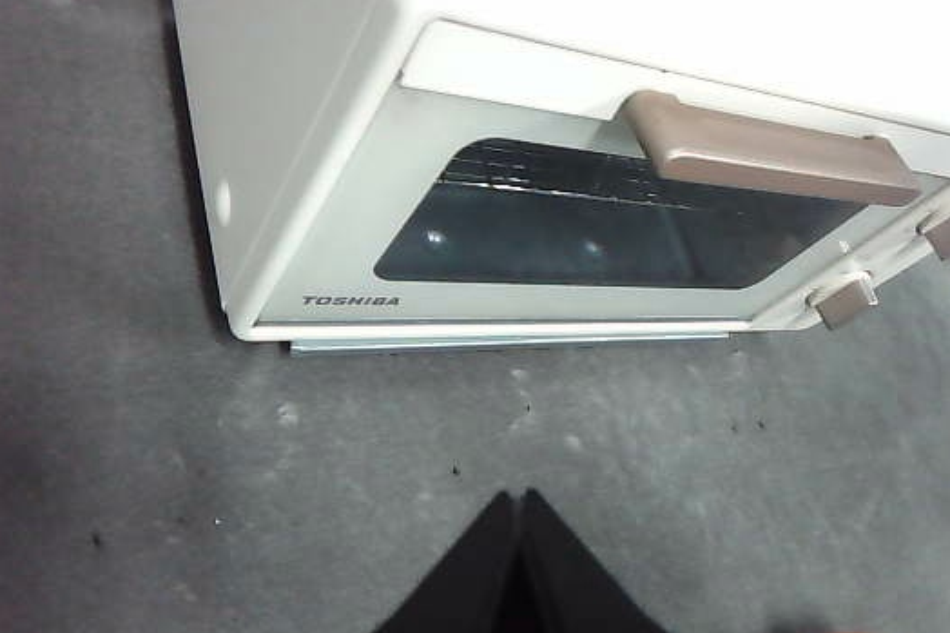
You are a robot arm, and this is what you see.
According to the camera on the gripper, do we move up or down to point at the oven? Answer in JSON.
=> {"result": "up"}
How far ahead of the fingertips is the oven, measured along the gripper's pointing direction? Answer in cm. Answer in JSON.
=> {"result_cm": 16.1}
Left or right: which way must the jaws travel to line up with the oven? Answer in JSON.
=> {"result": "right"}
